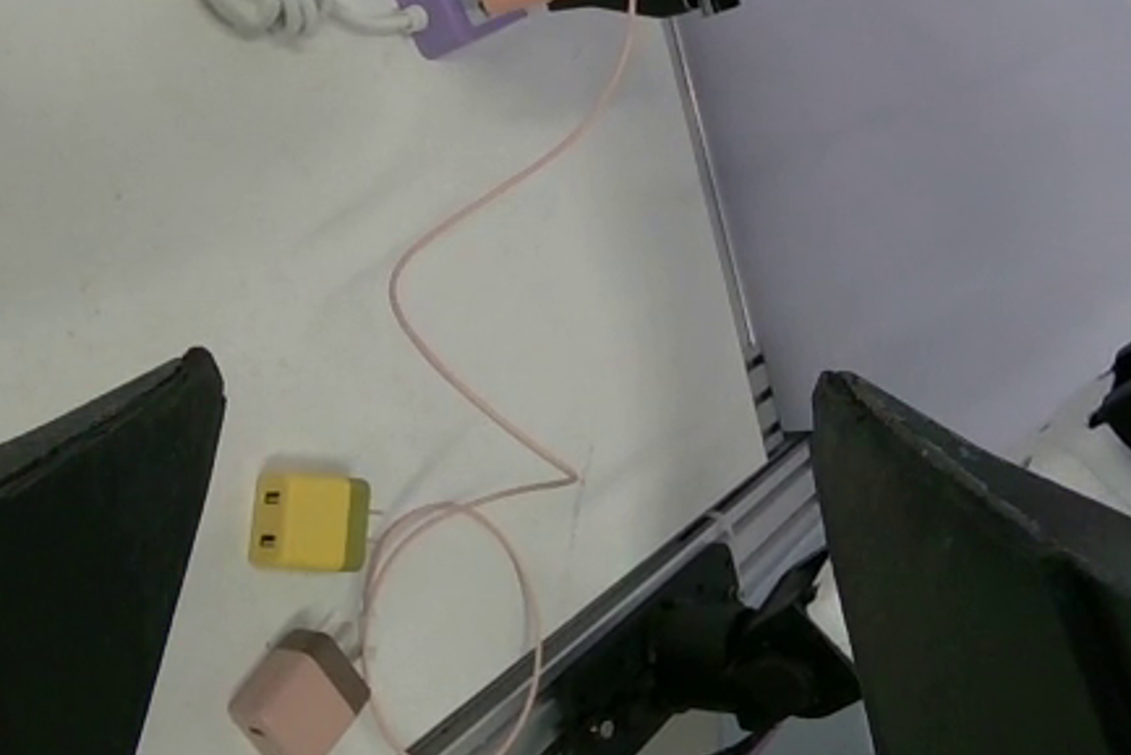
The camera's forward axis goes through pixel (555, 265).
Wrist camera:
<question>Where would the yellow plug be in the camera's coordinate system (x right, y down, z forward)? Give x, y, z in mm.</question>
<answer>(-107, 109, 438)</answer>
